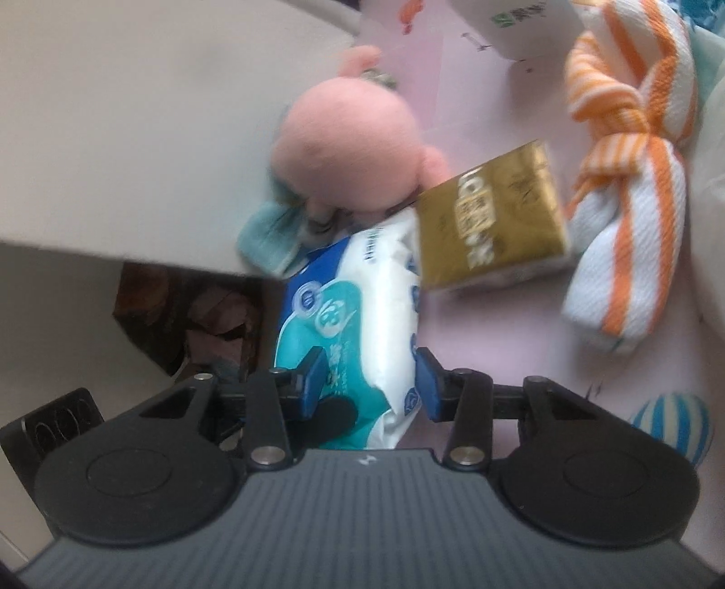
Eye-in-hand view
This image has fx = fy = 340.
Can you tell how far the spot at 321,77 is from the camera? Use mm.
Somewhere near 294 mm.

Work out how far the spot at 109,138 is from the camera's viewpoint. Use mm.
About 190 mm from the camera.

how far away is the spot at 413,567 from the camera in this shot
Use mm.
Maybe 33 mm.

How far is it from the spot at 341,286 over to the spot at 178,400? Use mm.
Looks like 95 mm.

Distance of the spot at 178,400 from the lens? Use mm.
Close to 75 mm.

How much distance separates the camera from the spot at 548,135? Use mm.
Close to 150 mm.

